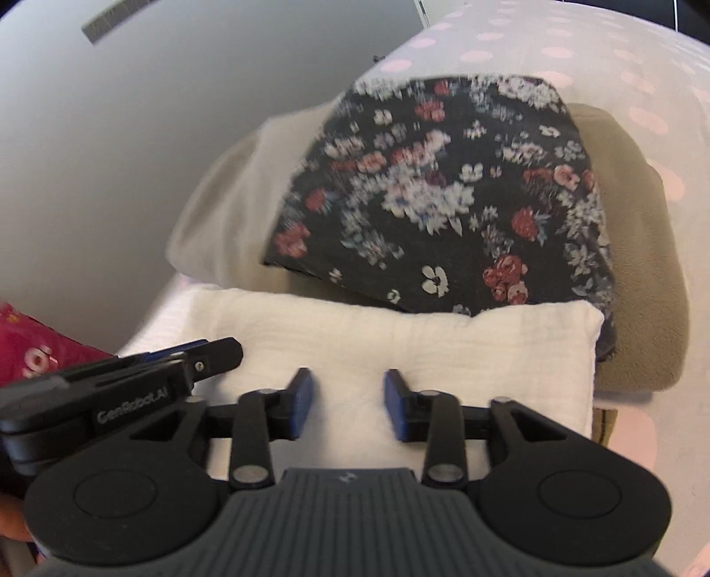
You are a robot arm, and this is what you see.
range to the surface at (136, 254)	44.3 inches
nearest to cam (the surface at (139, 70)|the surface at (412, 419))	the surface at (412, 419)
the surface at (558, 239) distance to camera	6.6 inches
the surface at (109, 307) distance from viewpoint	43.1 inches
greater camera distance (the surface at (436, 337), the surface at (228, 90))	the surface at (228, 90)
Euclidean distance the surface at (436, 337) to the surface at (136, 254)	52.5 inches
